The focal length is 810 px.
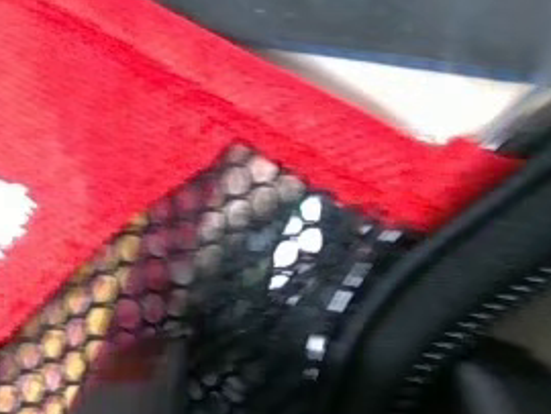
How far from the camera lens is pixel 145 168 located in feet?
0.346

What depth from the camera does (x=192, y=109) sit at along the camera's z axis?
104 mm

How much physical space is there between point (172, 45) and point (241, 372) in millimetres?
44

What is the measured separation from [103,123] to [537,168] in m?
0.058

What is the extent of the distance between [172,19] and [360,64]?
2.6cm

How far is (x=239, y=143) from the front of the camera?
9.9cm

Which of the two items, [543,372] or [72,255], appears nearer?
[543,372]

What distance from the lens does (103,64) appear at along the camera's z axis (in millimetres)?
113

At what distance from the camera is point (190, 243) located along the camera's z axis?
0.101 meters

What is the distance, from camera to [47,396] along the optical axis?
10.7 centimetres

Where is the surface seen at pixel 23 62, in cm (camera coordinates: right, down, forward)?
(-3.8, -2.1, 12.0)

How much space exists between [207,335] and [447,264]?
31 mm

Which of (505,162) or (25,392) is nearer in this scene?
(505,162)

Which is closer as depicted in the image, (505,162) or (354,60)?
(505,162)

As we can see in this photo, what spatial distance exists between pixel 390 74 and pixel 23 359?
0.064m

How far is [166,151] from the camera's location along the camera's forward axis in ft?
0.342

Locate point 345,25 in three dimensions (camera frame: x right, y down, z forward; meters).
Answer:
(0.010, -0.025, 0.115)

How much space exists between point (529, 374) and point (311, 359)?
0.022 m

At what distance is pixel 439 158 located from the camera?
8.4 cm

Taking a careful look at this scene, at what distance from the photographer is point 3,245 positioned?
0.385 feet

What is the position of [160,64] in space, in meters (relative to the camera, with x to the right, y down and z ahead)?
(-0.015, -0.019, 0.108)
